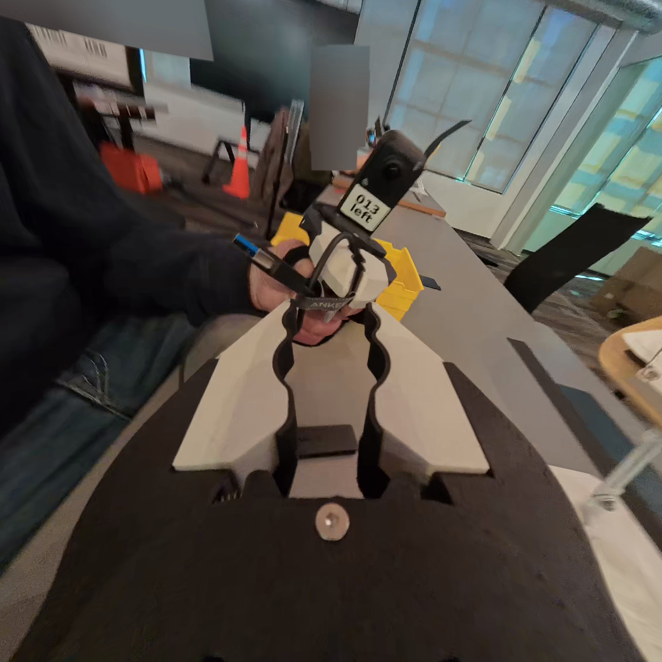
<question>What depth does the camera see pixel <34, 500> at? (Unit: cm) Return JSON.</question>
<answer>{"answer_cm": 23.9}</answer>
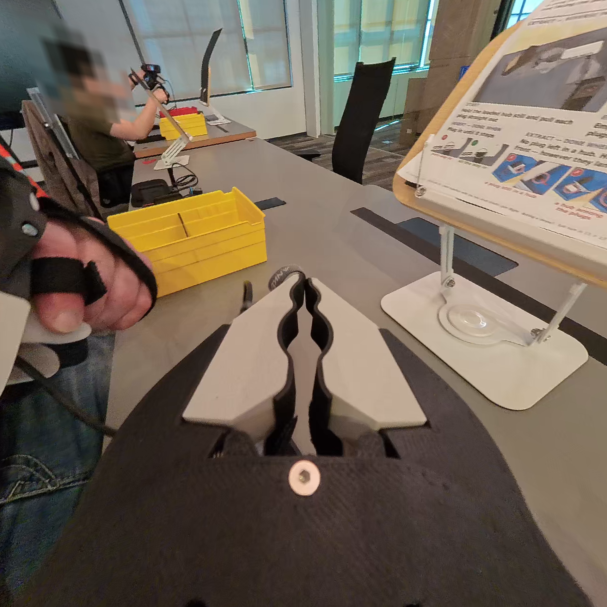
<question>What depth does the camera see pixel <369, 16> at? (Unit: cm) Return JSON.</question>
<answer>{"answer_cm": 424.8}</answer>
